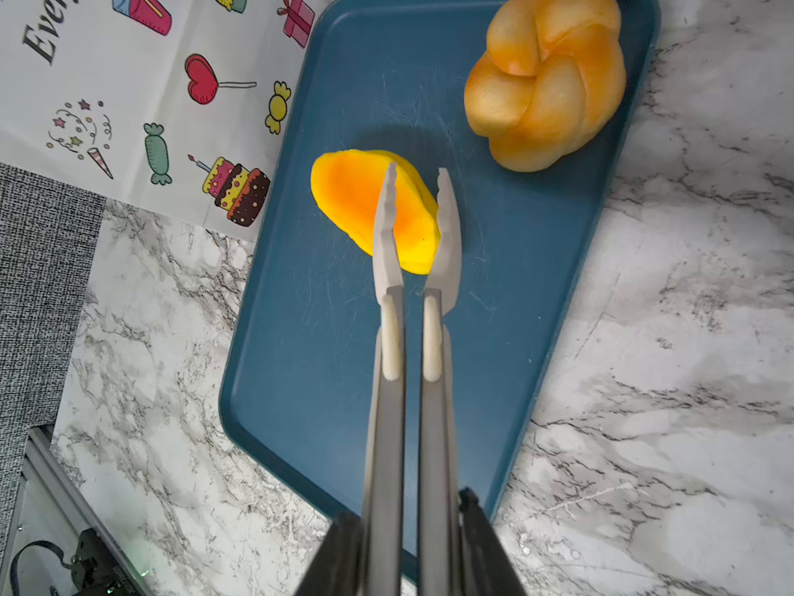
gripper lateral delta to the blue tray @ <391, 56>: 14mm to the left
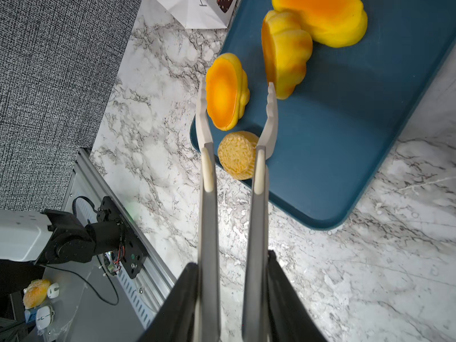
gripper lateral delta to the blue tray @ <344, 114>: 136mm to the right
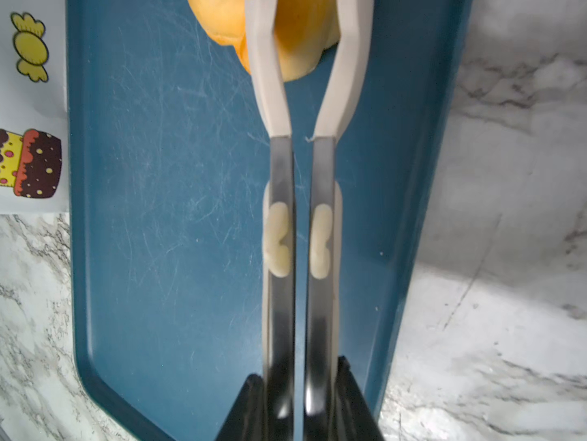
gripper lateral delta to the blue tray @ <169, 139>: 86mm to the left
